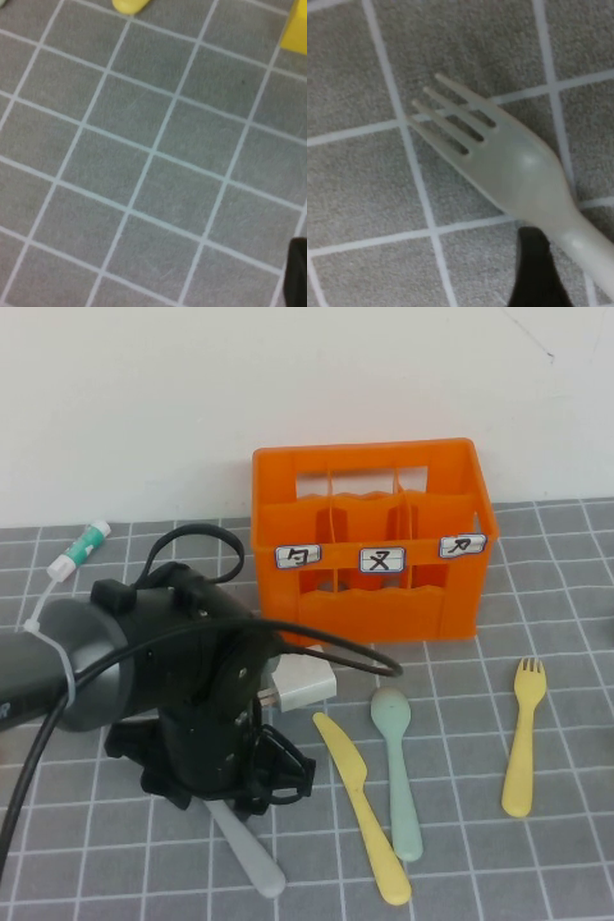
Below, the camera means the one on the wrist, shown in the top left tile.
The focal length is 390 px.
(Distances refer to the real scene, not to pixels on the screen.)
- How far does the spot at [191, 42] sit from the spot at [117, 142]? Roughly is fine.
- Approximately 8 cm
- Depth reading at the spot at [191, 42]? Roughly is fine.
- Approximately 25 cm
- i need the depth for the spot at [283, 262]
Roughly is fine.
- Approximately 22 cm
